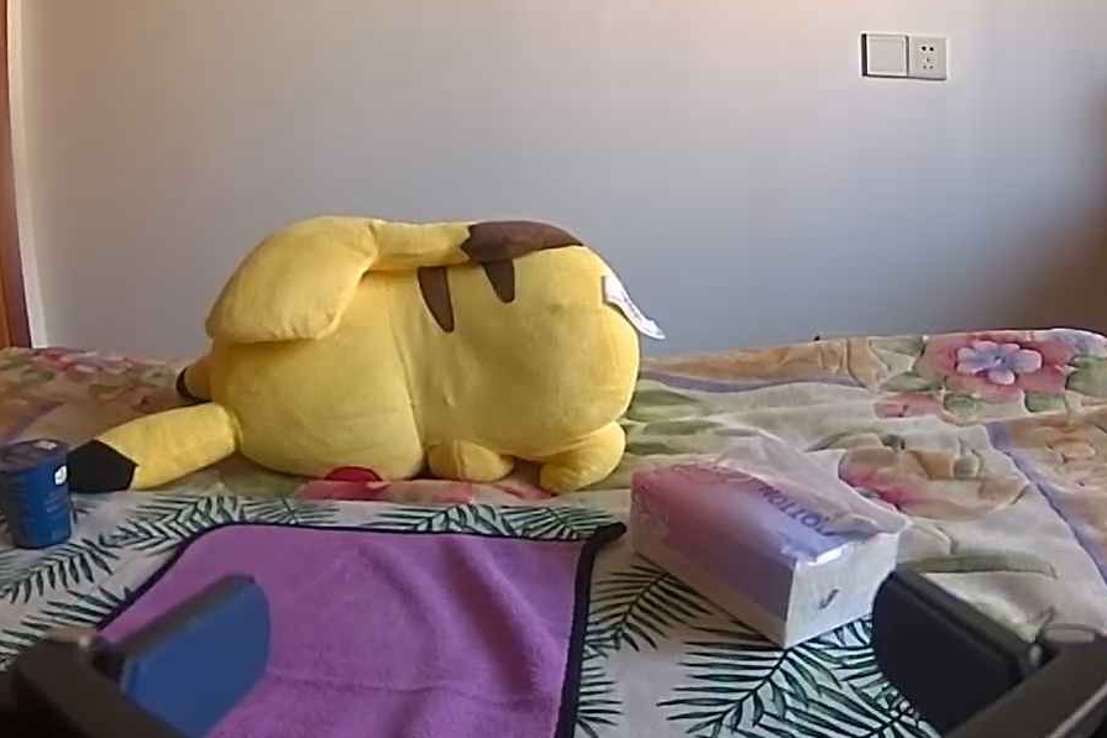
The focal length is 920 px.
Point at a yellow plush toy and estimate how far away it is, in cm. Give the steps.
Position in the image: (388, 350)
Opposite edges: (364, 218), (364, 467)
Size in the image = 467 - 218 = 249 px
Physical size ≈ 21.5 cm
Distance = focal length × physical size / size in the image = 920 × 21.5 / 249 = 79.4 cm
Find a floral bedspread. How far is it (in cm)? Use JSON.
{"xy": [1027, 495], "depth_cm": 68.2}
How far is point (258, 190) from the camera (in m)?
1.805
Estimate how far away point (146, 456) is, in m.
0.692
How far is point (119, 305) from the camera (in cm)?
189.8
